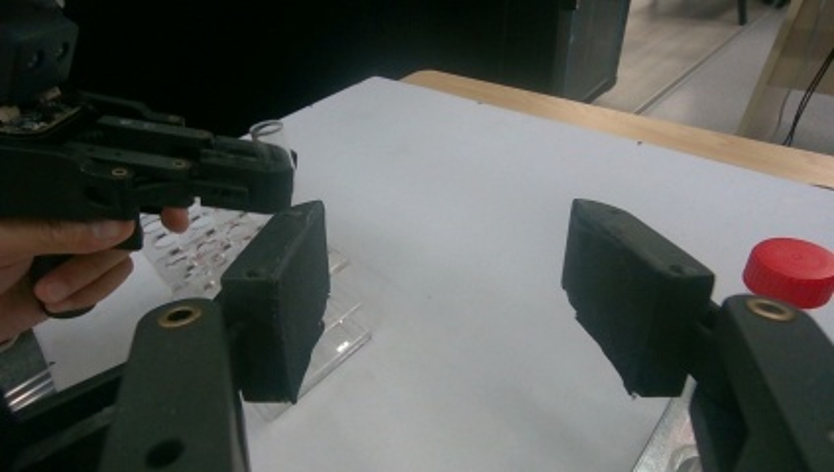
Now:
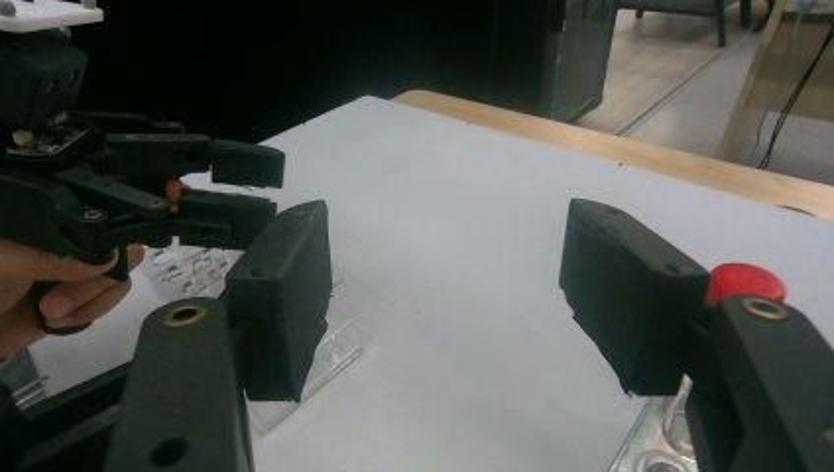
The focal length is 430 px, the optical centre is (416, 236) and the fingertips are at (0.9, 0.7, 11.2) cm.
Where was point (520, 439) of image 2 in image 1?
[536, 428]
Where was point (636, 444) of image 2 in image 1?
[664, 435]
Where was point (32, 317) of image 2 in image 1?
[32, 298]
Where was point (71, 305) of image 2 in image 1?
[69, 290]
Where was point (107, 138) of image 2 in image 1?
[100, 120]
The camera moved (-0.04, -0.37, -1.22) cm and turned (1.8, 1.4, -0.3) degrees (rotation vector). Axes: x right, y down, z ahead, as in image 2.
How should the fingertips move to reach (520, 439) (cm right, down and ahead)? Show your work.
In image 1: (536, 428)
Lens distortion: small
With the camera's turn undone = (536, 428) rotated by (-1.8, -1.4, 0.3) degrees = (525, 444)
Shift in x = 525 - 520 = 5 px, too small to triangulate
Estimated depth: about 23.6 cm
Right of the camera: about 5.7 cm
Down from the camera: about 11.3 cm
From the fingertips = (right, down, depth) - fingertips = (5.7, 11.3, 23.6) - (0.9, 0.7, 11.2) = (4.8, 10.6, 12.4) cm
If I closed now, would that point be between the fingertips? no
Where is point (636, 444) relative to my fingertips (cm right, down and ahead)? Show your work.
In image 1: (664, 435)
Lens distortion: small
With the camera's turn undone = (664, 435) rotated by (-1.8, -1.4, 0.3) degrees = (653, 450)
Shift in x = 653 - 636 = 17 px
Pixels from centre = 653 - 416 = 237 px
Depth = (focal length * move right - pixels from centre * move ahead) / shift = (430 * (-0.04) - 237 * (-1.22)) / 17 = (-17.2 - (-289.14)) / 17 = 271.94 / 17 = 16.0 cm
Right of the camera: about 8.3 cm
Down from the camera: about 7.9 cm
From the fingertips = (right, down, depth) - fingertips = (8.3, 7.9, 16.0) - (0.9, 0.7, 11.2) = (7.4, 7.2, 4.8) cm
If I closed now, would that point be between the fingertips? no
